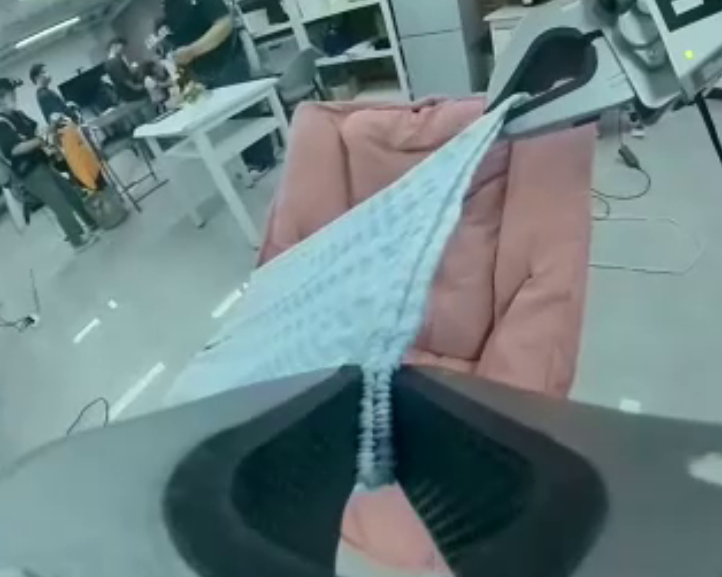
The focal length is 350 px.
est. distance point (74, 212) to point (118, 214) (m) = 0.41
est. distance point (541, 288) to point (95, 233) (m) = 3.67
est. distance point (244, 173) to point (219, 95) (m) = 1.12
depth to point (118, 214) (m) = 2.84
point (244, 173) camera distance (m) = 2.73
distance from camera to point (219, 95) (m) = 1.63
